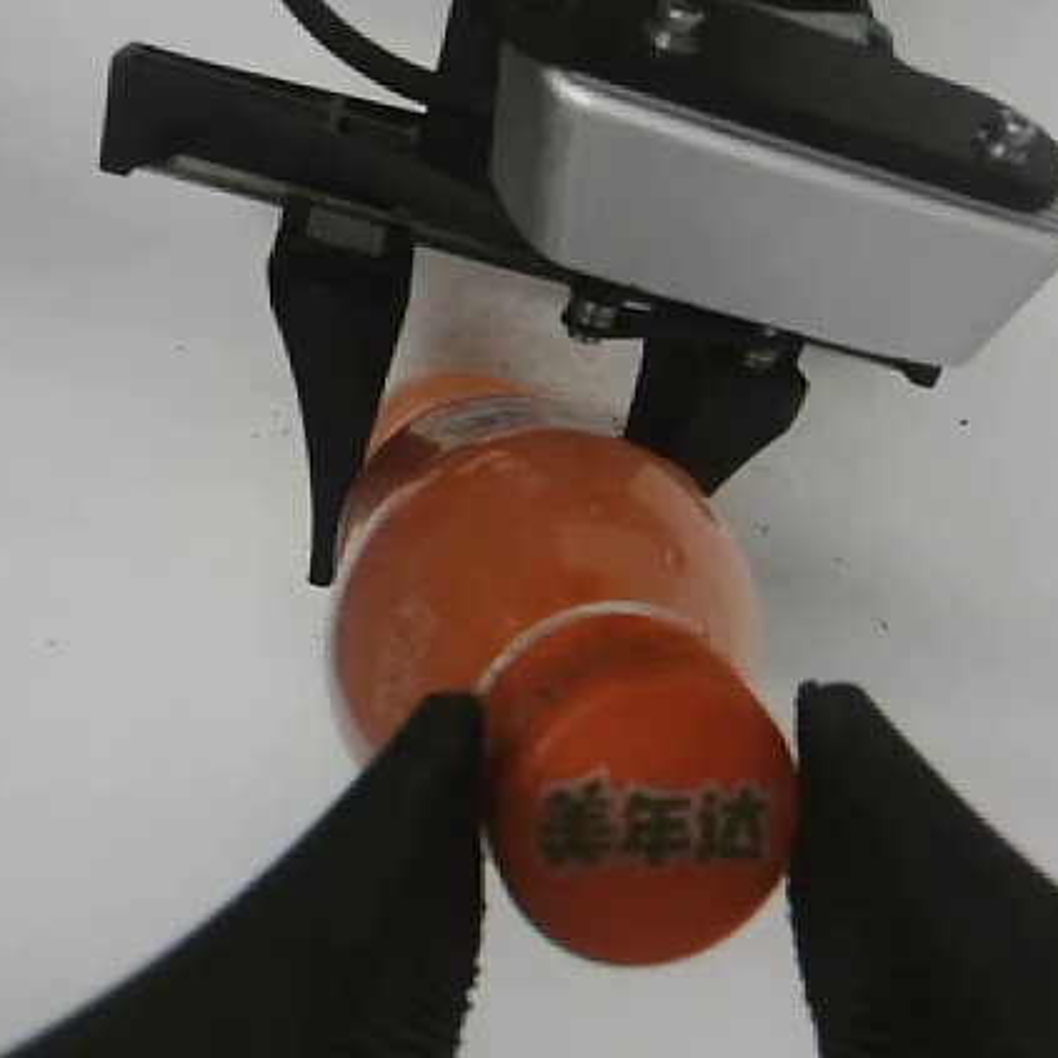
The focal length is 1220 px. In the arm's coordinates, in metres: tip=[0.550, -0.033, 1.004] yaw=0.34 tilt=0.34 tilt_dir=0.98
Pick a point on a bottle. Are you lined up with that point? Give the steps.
Bottle: pixel (531, 564)
Going straight down, the gripper lands at: (644, 789)
Gap right in the image: about -0.006 m
Gap up in the image: about 0.017 m
Image right, in the arm's axes = (cos(yaw), sin(yaw)) = (cos(0.34), sin(0.34)) = (0.943, 0.333)
Image up, in the arm's axes = (-sin(yaw), cos(yaw)) = (-0.333, 0.943)
Move = gap right * image right + gap up * image up = -0.006 * (0.943, 0.333) + 0.017 * (-0.333, 0.943) = (-0.011, 0.014) m
New position = tip + move = (0.550, -0.033) + (-0.011, 0.014) = (0.539, -0.019) m
Length of the move = sqrt((-0.011)^2 + 0.014^2) = 0.018 m
Lined up (within 0.02 m)? 0.018 < 0.02, so yes
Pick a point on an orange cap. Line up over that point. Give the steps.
Orange cap: pixel (641, 771)
Going straight down, the gripper lands at: (644, 789)
Gap right in the image: about -0.004 m
Gap up in the image: about 0.007 m
Image right, in the arm's axes = (cos(yaw), sin(yaw)) = (cos(0.34), sin(0.34)) = (0.943, 0.333)
Image up, in the arm's axes = (-sin(yaw), cos(yaw)) = (-0.333, 0.943)
Move = gap right * image right + gap up * image up = -0.004 * (0.943, 0.333) + 0.007 * (-0.333, 0.943) = (-0.006, 0.005) m
New position = tip + move = (0.550, -0.033) + (-0.006, 0.005) = (0.544, -0.028) m
Length of the move = sqrt((-0.006)^2 + 0.005^2) = 0.008 m
Lined up before moving (within 0.02 m)? 0.008 < 0.02, so yes
